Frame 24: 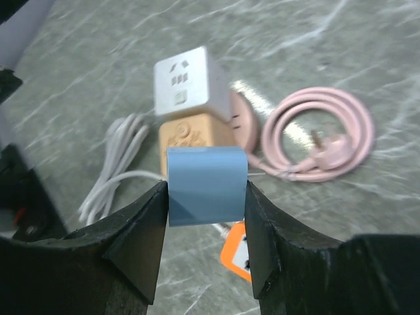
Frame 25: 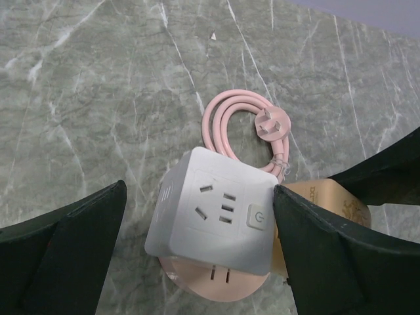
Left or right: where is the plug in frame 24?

right

